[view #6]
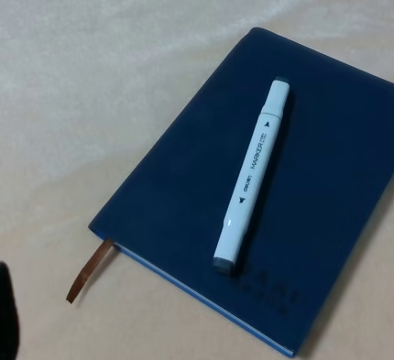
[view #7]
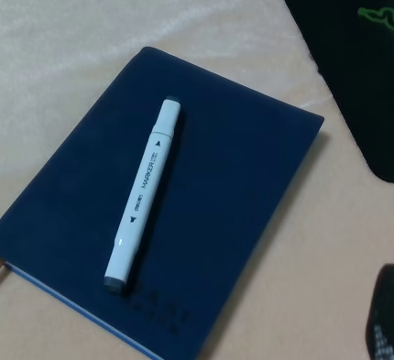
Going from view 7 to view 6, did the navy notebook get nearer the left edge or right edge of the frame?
right edge

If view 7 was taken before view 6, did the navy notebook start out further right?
no

